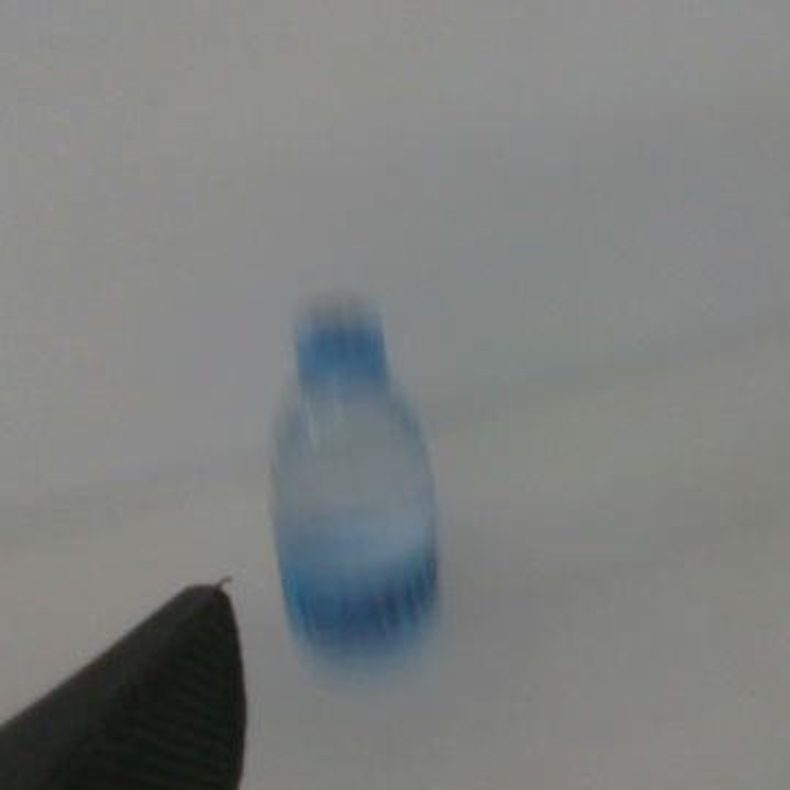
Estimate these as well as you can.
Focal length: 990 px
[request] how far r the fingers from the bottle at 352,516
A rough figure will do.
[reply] 26 cm
